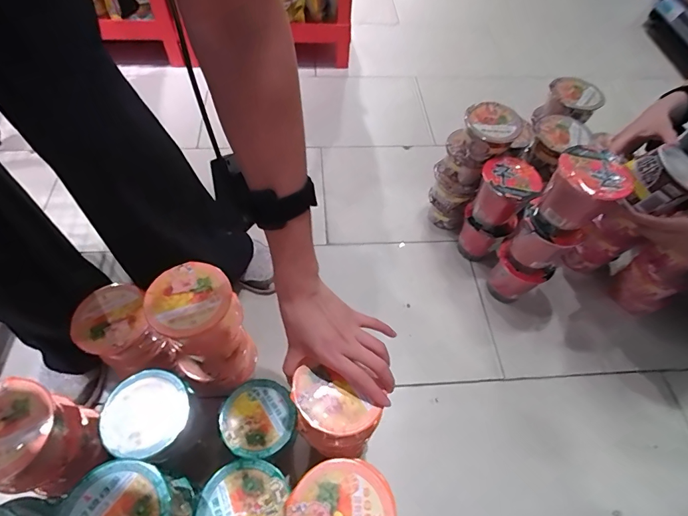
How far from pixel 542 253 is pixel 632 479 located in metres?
0.39

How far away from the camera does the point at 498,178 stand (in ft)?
2.20

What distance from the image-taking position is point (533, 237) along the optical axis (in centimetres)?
61.9

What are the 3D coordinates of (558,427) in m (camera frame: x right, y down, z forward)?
(0.368, 0.290, 0.678)

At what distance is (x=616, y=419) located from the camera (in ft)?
2.25

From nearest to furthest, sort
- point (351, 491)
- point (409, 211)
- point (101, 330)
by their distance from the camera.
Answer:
point (351, 491)
point (101, 330)
point (409, 211)

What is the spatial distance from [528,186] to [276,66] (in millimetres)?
545

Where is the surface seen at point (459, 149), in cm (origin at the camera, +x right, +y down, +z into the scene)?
(21.7, -20.4, 74.1)

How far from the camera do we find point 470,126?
0.68 metres

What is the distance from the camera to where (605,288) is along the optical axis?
83.4cm

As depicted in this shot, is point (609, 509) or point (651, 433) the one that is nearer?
point (609, 509)

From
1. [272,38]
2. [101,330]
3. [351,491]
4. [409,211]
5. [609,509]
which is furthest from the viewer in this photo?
[409,211]

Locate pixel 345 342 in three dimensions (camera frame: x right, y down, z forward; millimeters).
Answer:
(2, 85, 399)

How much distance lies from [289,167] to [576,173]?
0.42 metres

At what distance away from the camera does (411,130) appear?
1.09 metres

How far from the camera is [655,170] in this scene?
1.787 feet

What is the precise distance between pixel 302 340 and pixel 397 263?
0.47 meters

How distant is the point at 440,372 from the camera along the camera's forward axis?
0.71 meters

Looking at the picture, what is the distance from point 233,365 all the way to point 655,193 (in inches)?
25.33

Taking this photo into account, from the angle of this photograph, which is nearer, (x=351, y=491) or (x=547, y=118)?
(x=351, y=491)

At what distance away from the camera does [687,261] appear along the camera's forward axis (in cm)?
64.8

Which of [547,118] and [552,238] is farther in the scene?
[547,118]

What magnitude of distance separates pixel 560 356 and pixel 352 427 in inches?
20.82
